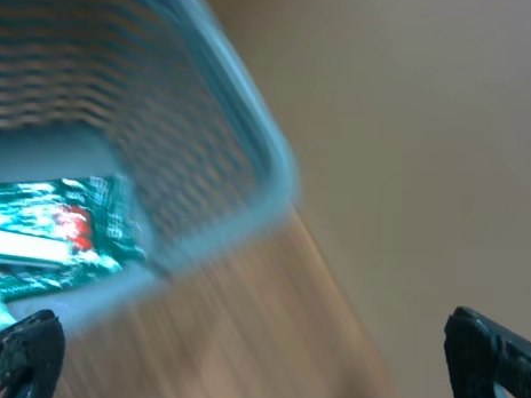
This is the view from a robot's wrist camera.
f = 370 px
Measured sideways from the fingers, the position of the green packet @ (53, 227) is 9 inches to the left.
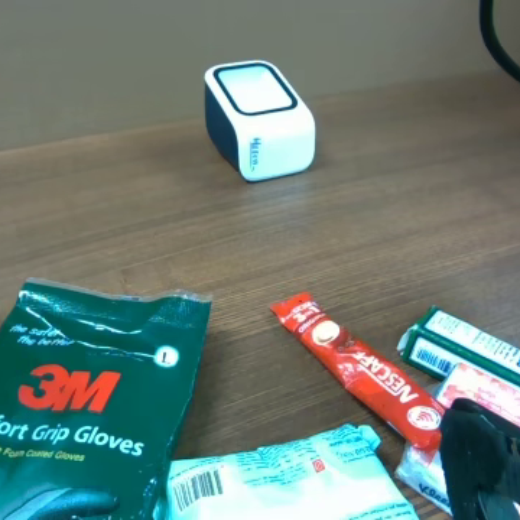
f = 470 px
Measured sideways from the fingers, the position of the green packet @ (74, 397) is 3 inches to the left.
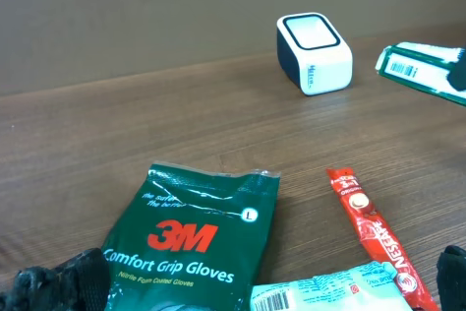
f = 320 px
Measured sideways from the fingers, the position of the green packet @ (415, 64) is 5 inches to the right.
